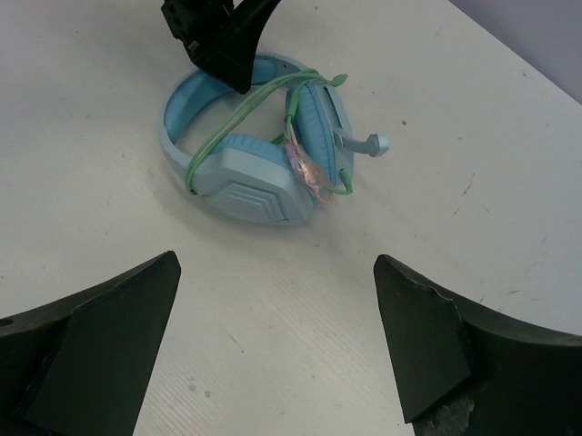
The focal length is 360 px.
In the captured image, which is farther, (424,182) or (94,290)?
(424,182)

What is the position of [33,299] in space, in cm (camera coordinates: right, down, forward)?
(-24.9, 7.3, 34.0)

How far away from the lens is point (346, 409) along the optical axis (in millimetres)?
337

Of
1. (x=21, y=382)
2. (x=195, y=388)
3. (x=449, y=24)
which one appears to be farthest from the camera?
(x=449, y=24)

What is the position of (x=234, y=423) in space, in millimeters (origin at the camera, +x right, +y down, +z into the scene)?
(-52, 184, 324)

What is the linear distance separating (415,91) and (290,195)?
0.269 metres

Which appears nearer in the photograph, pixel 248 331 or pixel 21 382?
pixel 21 382

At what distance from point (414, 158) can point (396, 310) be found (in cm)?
34.6

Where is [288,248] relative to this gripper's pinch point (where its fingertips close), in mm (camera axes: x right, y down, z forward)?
(4, 10, 231)

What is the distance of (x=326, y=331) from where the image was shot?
35.7 cm

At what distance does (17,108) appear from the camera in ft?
1.311

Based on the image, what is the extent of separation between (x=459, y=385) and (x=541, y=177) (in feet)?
1.528

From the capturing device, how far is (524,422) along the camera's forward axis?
6.0 centimetres

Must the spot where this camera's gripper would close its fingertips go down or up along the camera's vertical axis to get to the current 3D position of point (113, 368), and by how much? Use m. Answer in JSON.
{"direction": "down", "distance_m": 0.023}

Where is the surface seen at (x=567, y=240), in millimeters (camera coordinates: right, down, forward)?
(328, 20, 417)

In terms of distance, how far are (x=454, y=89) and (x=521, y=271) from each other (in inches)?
9.69

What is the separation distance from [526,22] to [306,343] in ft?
1.658

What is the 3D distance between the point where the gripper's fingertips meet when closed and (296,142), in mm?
189

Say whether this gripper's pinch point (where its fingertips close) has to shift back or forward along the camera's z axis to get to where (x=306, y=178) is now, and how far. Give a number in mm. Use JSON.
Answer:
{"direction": "forward", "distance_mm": 148}

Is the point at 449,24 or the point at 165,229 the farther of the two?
the point at 449,24

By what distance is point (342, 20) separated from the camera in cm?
48.6

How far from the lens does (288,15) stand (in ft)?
1.572

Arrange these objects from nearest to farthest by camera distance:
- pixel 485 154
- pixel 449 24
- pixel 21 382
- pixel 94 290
pixel 21 382 < pixel 94 290 < pixel 485 154 < pixel 449 24

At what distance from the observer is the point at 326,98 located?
33.4cm

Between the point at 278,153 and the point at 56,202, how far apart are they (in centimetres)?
24.8

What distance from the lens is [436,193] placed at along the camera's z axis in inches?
16.49

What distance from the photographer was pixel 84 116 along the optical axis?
15.92 inches
